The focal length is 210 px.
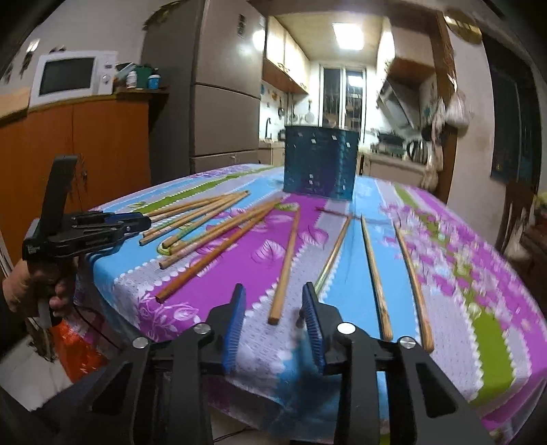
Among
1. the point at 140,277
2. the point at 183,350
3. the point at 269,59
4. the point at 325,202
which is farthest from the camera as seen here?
the point at 269,59

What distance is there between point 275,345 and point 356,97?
3.78 m

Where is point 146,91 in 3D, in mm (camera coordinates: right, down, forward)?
(-581, -652, 677)

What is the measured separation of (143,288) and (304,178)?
0.34m

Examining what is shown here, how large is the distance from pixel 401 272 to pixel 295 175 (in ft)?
0.95

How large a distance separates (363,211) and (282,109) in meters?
3.20

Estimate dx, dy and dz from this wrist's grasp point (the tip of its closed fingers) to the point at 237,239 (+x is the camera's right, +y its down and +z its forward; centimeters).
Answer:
(-3.9, -3.0, 10.0)

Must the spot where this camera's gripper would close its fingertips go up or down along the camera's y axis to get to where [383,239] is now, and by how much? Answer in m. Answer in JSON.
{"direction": "up", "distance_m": 0.029}

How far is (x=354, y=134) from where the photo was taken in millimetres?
336

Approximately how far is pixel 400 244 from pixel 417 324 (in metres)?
0.13

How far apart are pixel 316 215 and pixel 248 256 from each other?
0.484ft

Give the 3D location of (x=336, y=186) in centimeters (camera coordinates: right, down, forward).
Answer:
(12.1, -8.8, 37.9)

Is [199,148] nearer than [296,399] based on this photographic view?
No

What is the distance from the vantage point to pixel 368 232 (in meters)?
0.26

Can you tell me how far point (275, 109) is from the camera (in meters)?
2.73

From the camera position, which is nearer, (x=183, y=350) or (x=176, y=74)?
(x=183, y=350)

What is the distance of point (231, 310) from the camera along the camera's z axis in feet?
0.30

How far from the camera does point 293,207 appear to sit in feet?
1.10

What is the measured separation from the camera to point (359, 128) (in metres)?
2.97

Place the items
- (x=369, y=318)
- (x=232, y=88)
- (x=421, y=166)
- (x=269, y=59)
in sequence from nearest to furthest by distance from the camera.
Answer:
(x=369, y=318) → (x=232, y=88) → (x=421, y=166) → (x=269, y=59)

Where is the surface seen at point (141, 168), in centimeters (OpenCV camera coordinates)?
(-63.4, -31.4, 83.9)

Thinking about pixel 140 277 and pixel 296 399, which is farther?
pixel 140 277

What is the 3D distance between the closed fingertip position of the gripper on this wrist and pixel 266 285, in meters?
0.03

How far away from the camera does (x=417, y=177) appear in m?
1.28

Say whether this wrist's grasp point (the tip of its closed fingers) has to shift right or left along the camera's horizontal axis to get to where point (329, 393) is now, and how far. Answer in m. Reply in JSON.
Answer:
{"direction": "right", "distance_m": 0.028}

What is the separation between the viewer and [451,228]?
27.8 cm

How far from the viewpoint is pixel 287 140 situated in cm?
39.1
